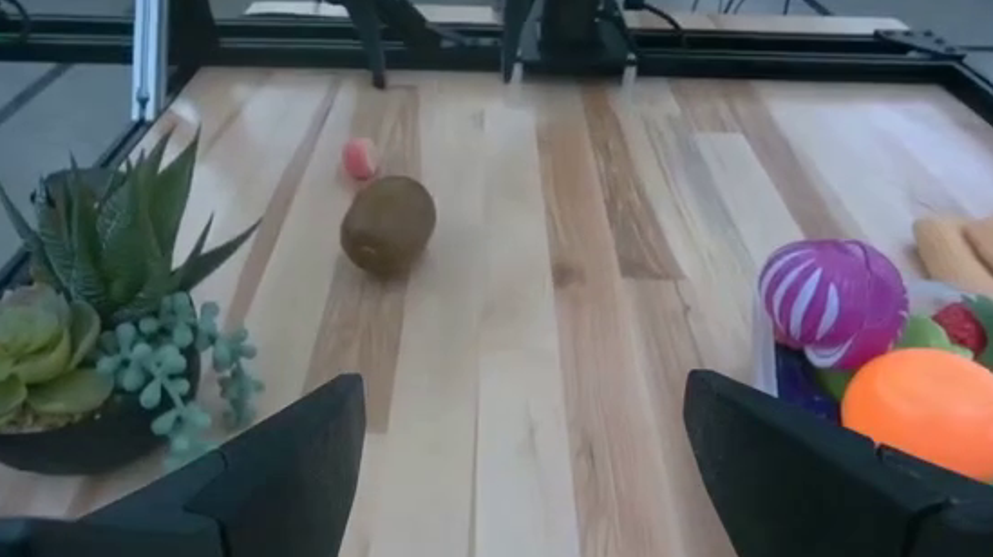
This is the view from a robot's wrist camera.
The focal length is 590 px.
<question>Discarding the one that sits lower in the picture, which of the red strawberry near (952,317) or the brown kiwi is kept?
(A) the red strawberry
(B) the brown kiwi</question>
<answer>(B)</answer>
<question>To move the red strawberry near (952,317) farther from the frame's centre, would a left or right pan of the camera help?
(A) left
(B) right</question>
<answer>(A)</answer>
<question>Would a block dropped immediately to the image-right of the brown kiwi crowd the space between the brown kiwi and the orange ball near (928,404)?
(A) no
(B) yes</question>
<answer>(B)</answer>
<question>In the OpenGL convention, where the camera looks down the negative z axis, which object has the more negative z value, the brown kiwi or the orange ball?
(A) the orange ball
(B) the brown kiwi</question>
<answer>(B)</answer>
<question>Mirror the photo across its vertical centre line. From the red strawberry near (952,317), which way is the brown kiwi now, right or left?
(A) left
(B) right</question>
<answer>(B)</answer>
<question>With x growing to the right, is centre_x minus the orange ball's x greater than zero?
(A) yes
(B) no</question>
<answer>(B)</answer>
